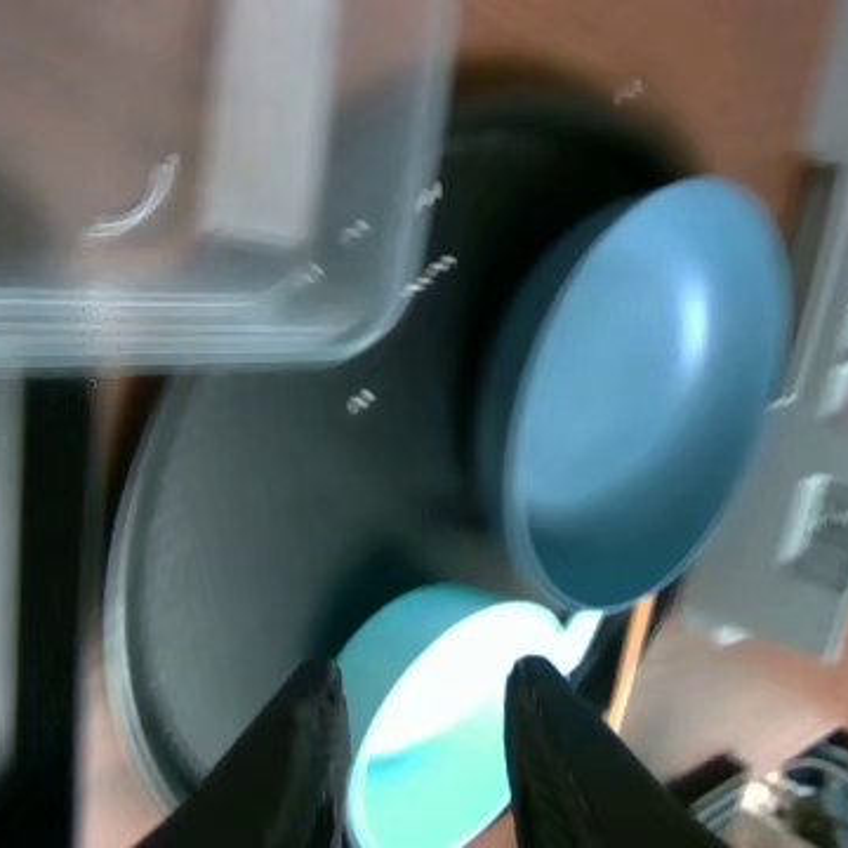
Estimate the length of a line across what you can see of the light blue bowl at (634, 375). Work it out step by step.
Actual size ≈ 19.4 cm
Edge pixels: (551, 596), (704, 180)
Apparent size = √((704 − 551)² + (596 − 180)²) = 443 px
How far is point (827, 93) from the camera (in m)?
0.446
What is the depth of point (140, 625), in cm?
25.8
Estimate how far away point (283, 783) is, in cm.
6.2
